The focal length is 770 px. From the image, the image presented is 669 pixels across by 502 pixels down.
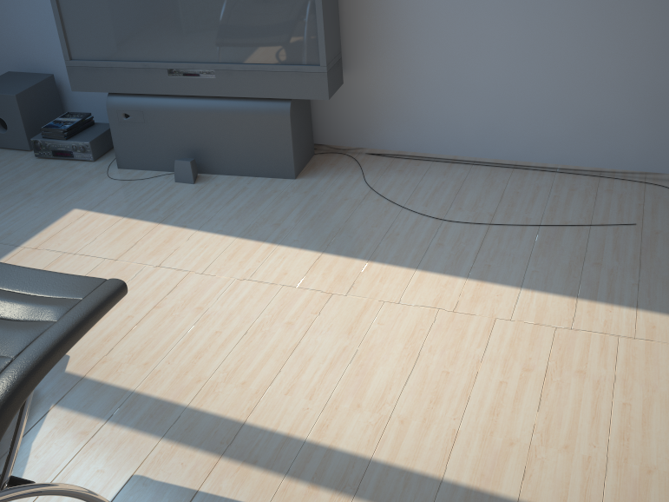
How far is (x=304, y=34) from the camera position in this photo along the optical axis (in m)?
4.26

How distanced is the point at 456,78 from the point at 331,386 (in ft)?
7.47

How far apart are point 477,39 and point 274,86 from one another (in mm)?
1194

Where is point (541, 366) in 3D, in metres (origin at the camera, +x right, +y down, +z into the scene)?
(0.81, 0.45, 2.97)

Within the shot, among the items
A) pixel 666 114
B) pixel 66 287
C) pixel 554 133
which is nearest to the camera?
pixel 66 287

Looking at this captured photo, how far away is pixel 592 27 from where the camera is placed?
407 cm

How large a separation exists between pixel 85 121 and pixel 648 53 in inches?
141

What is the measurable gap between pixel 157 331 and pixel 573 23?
2.69m

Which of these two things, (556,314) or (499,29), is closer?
(556,314)

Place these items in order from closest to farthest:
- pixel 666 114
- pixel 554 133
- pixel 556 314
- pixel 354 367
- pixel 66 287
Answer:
pixel 66 287
pixel 354 367
pixel 556 314
pixel 666 114
pixel 554 133

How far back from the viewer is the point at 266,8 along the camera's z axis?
4.25 m

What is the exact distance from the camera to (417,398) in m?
2.87

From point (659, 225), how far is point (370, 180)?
64.5 inches

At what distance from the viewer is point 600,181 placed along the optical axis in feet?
14.3

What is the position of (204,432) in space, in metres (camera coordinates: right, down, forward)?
(-0.47, 0.65, 2.79)

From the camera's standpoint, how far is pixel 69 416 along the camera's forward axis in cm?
292

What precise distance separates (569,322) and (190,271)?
1802 mm

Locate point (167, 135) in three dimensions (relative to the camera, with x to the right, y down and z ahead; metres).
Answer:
(-1.04, -0.72, 4.78)

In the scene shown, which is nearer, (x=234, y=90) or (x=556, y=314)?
(x=556, y=314)

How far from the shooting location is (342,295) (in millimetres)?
3514

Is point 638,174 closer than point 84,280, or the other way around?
point 84,280

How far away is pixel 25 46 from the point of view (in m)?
5.53

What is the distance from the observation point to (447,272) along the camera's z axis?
3626mm
